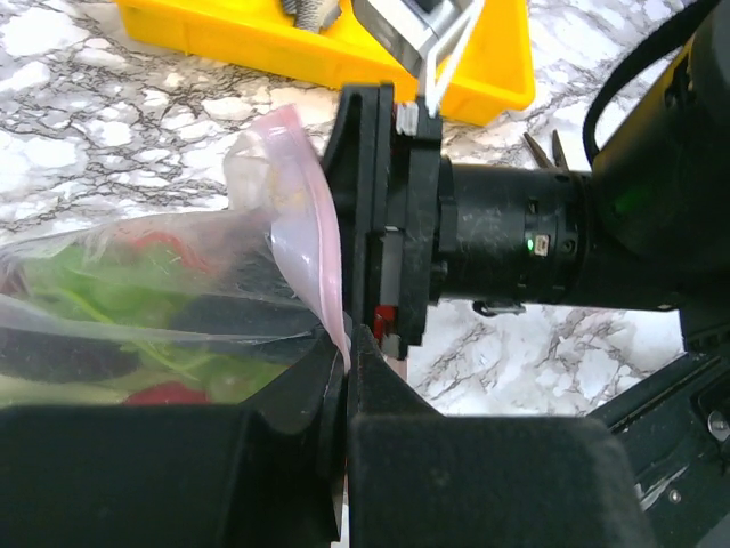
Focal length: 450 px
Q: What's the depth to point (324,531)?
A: That's 7.7 centimetres.
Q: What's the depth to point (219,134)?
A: That's 37.0 centimetres.
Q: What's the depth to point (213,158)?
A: That's 36.3 centimetres.
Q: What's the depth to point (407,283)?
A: That's 15.6 centimetres.
